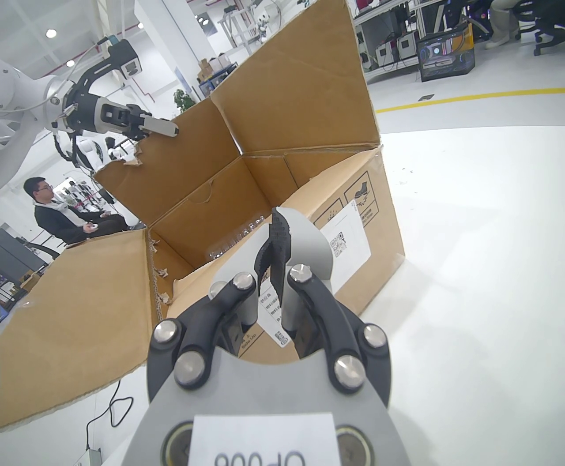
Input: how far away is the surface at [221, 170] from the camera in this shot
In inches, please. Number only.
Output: 15.6
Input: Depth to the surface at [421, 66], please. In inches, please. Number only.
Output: 89.1
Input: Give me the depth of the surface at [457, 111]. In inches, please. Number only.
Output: 62.9
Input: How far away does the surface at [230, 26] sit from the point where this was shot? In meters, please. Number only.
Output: 4.888
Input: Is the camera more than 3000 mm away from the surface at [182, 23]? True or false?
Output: true
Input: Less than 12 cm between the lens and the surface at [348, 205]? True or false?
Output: false
